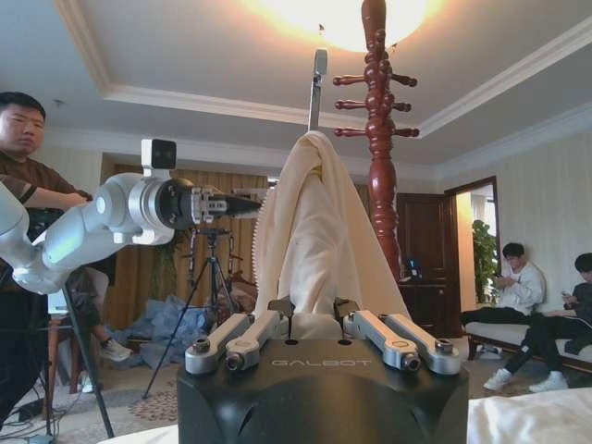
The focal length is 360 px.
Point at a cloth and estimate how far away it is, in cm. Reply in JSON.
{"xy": [527, 293], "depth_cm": 378.6}
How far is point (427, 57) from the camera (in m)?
2.890
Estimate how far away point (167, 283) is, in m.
4.672
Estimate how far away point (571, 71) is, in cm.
280.8
